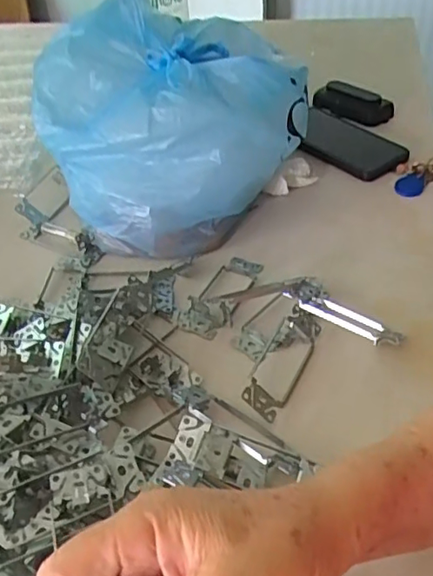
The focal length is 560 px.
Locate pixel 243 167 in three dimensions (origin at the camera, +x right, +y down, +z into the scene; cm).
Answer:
(2.6, -11.7, 54.8)

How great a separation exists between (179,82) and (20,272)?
278 mm

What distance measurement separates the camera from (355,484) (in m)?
0.262

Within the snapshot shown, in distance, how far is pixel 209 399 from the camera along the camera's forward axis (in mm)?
430

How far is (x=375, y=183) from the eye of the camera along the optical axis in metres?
0.632

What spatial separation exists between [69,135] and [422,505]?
17.28 inches

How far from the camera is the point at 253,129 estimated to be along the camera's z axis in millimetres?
536

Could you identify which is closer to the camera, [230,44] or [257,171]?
[257,171]

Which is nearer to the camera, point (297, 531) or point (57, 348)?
point (297, 531)

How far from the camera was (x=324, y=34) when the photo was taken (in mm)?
1015

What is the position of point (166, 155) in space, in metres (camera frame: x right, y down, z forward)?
(-0.046, -0.122, 0.523)

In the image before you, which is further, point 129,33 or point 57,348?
point 129,33

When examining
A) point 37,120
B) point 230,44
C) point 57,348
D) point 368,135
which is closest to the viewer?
point 57,348

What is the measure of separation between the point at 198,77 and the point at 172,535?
1.428 ft

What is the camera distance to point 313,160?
0.657m

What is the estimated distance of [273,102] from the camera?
22.05 inches

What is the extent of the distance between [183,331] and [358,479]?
254 millimetres

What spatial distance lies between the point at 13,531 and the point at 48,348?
0.140 meters

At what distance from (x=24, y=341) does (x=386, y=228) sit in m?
0.362

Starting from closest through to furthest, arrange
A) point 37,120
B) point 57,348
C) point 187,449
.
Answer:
1. point 187,449
2. point 57,348
3. point 37,120

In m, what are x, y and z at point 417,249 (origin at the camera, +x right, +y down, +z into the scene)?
(0.196, -0.037, 0.544)

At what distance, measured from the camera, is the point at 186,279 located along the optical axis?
1.780 feet

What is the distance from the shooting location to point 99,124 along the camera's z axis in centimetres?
52.2
